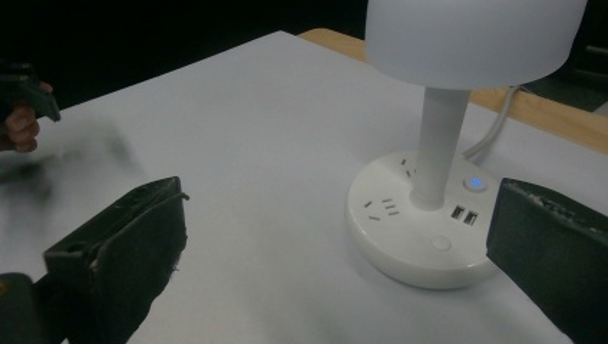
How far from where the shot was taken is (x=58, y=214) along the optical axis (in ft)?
0.99

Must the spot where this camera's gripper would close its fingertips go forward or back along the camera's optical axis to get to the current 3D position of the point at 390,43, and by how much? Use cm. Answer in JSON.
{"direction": "forward", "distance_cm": 2.3}

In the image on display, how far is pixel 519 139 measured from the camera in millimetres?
309

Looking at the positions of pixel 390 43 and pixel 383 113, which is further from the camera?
pixel 383 113

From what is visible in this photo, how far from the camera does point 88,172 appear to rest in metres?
0.35

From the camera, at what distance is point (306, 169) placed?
0.31 metres

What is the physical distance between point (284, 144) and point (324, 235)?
13.1cm

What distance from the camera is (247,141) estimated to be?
357 millimetres

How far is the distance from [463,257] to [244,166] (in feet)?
0.71

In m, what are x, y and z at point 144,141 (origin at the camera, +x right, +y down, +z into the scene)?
(-0.196, -0.038, 0.382)

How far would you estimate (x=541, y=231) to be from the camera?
0.233 feet

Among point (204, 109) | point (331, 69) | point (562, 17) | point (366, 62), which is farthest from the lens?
point (366, 62)

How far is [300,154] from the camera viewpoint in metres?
0.33

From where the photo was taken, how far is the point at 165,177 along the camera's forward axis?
0.33m

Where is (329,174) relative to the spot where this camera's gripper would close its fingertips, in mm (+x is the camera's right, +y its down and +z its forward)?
(16, -4, 190)

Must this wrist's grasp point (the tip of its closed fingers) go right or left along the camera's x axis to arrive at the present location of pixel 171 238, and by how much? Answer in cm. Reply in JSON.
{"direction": "left", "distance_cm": 4.2}

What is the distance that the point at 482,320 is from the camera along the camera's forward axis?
0.19 metres

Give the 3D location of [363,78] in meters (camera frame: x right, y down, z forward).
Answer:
(0.084, -0.131, 0.437)

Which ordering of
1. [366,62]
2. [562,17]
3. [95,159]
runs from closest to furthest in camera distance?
[562,17], [95,159], [366,62]

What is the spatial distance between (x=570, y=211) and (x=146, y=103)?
49.1cm

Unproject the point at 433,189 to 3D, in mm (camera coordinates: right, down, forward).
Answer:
(88, 12, 210)

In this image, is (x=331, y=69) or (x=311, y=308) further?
(x=331, y=69)

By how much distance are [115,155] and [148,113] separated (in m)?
0.09

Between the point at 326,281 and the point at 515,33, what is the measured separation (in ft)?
0.59

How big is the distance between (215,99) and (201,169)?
150 millimetres

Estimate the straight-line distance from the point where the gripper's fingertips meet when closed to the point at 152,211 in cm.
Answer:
6.0

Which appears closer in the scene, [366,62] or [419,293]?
[419,293]
